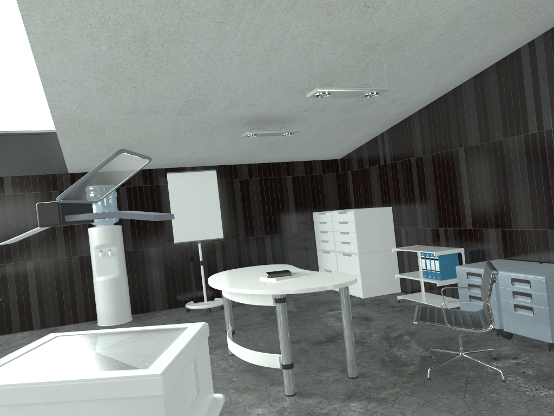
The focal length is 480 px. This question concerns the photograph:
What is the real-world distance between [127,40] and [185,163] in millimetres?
3397

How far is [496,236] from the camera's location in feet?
15.9

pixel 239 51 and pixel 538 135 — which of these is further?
pixel 538 135

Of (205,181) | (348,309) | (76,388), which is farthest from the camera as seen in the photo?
(205,181)

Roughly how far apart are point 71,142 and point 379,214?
3.87 metres

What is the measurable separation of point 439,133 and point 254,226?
3001mm

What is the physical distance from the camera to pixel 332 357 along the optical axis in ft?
13.3

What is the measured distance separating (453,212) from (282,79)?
98.6 inches

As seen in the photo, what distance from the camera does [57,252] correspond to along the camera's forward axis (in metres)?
6.25

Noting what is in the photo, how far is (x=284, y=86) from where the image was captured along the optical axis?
4.51 metres

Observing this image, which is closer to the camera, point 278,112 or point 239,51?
point 239,51

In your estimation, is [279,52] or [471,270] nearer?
[279,52]

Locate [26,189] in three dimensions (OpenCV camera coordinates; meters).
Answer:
(-3.21, -0.23, 6.15)

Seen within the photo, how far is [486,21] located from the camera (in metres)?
3.81

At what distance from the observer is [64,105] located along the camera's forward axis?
421 cm

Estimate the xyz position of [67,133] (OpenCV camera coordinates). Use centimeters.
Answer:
(-214, -76, 489)

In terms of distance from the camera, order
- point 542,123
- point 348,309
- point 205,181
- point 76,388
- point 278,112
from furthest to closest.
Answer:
1. point 205,181
2. point 278,112
3. point 542,123
4. point 348,309
5. point 76,388

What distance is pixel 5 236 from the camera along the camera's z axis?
6.05 metres

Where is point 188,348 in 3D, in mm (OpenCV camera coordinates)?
(-253, 399, 1363)

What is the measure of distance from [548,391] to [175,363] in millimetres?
2754

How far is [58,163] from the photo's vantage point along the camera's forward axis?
629 centimetres

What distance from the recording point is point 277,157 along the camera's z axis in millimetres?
7106

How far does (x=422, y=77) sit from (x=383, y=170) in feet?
6.56
